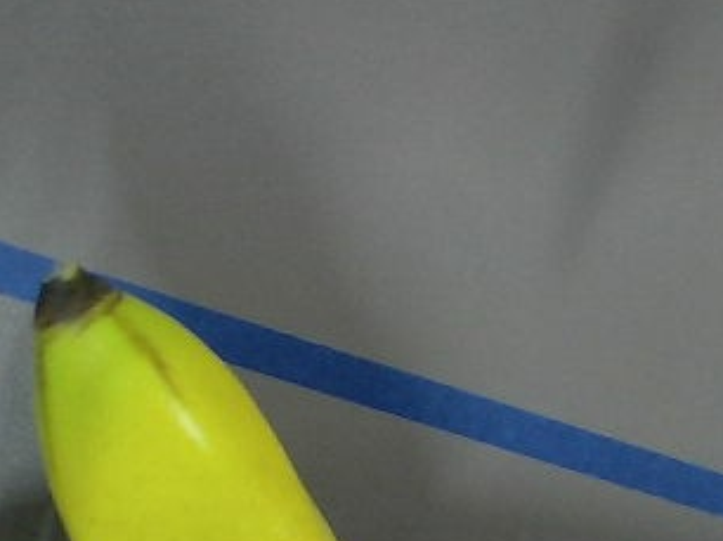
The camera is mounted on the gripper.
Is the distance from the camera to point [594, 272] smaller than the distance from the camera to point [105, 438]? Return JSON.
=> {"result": false}
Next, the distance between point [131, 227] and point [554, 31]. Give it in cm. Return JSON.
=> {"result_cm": 9.6}
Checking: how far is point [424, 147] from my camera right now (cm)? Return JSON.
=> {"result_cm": 22.6}
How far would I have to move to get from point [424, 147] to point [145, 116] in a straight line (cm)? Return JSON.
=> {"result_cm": 5.8}
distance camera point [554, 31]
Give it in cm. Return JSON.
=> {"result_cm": 22.6}
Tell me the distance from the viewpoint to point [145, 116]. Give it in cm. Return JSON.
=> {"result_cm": 20.9}
